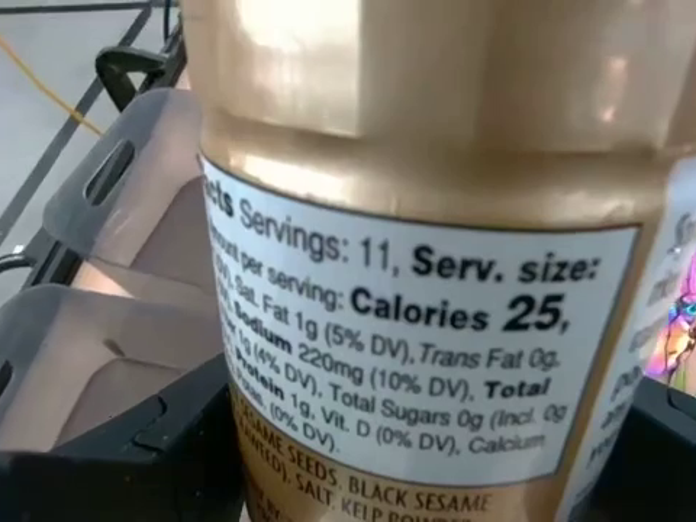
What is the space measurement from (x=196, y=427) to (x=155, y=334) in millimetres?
231

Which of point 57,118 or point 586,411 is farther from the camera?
point 57,118

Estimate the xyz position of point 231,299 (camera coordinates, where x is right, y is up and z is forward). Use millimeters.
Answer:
(-15, -5, 59)

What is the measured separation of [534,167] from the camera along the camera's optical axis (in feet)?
0.131

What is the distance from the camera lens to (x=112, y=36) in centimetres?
226.7

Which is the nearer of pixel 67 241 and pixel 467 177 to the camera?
pixel 467 177

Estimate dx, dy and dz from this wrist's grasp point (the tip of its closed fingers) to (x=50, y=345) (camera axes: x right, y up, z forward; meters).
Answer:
(-0.182, -0.029, 0.159)

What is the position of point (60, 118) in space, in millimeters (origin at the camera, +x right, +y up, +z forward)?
(-1191, 591, 1934)

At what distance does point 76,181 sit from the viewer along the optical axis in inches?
12.03

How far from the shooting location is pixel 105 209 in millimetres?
322

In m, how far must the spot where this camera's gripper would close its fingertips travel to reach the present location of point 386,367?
0.062

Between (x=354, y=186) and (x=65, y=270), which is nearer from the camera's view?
(x=354, y=186)

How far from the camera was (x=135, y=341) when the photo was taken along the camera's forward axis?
286mm

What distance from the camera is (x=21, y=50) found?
7.504 feet

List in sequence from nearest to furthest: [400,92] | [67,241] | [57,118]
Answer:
[400,92], [67,241], [57,118]

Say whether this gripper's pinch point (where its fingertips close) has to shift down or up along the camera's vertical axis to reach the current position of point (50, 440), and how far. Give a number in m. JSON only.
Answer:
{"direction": "down", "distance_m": 0.089}

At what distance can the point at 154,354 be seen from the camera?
0.974 ft

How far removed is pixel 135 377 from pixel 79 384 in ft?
0.115

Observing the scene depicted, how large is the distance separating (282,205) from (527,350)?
28mm

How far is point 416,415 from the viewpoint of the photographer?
50 mm

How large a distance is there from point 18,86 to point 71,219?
7.796ft

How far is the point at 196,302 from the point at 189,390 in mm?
245

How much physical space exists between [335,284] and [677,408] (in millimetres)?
56

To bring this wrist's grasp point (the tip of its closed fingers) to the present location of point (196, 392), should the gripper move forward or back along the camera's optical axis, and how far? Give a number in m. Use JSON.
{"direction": "back", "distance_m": 0.034}

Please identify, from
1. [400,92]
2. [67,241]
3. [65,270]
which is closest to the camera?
[400,92]

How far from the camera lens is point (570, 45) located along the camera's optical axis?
0.116 feet

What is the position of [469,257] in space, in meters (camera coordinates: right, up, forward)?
(0.011, 0.000, 0.042)
